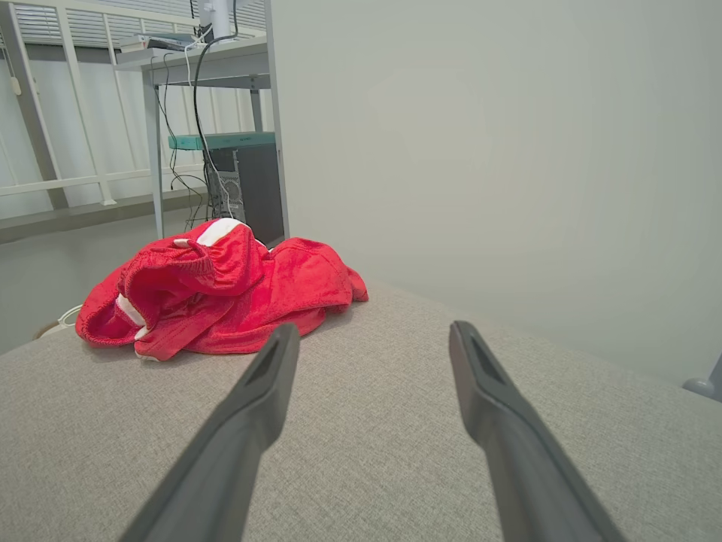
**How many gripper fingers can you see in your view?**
Two fingers

**What distance is pixel (156, 251) from the camera at? Use m.**
0.333

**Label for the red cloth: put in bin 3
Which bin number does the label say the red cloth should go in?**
Bin 3

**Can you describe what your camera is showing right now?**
My two gripper fingers reach over a grey fabric-like surface with a crumpled red and white cloth on it, beside a pale panel, with a desk and a dark computer-like box behind.

**How far off is pixel (580, 376) from whoever took this picture? Use m.**
0.314

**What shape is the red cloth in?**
It is an irregular, crumpled heap.

